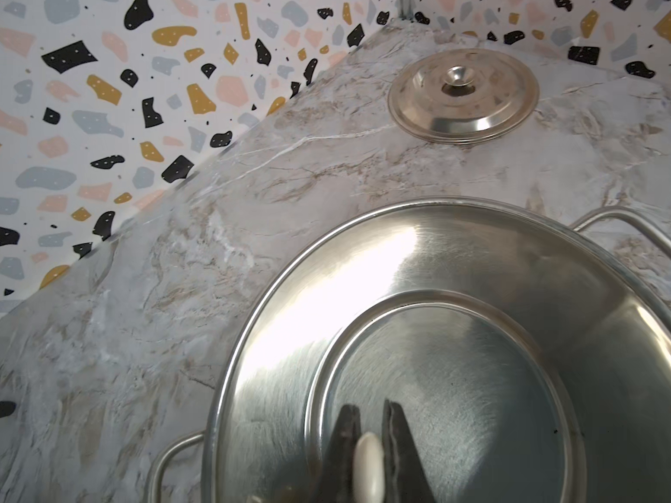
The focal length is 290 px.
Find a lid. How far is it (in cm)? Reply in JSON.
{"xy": [462, 95], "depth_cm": 50.8}
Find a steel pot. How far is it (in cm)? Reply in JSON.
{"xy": [457, 307], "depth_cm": 33.9}
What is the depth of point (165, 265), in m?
0.440
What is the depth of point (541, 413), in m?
0.281
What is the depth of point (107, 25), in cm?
39.8
